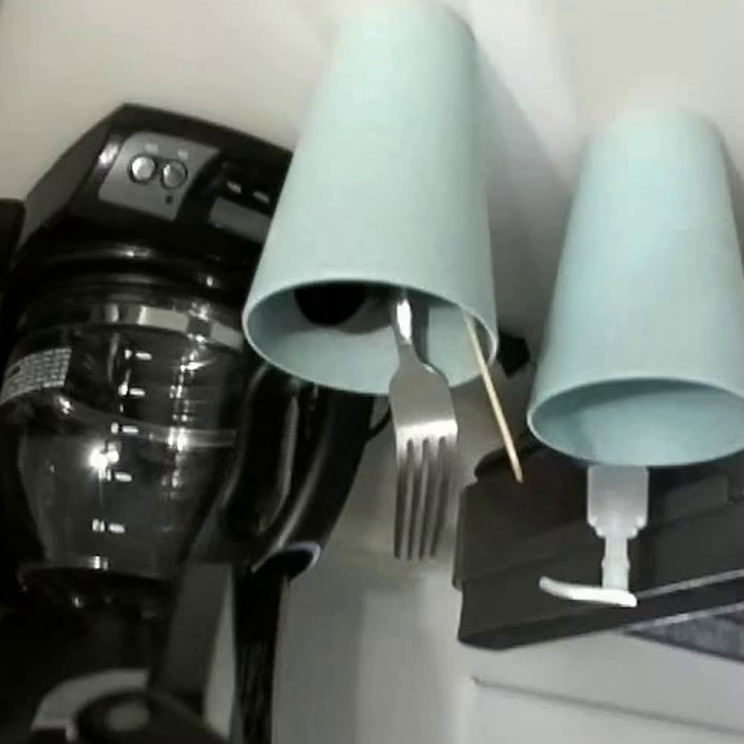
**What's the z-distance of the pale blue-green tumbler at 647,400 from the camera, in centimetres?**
43.6 cm

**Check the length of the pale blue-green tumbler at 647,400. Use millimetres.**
136 mm

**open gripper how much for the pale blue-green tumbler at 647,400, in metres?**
0.069 m

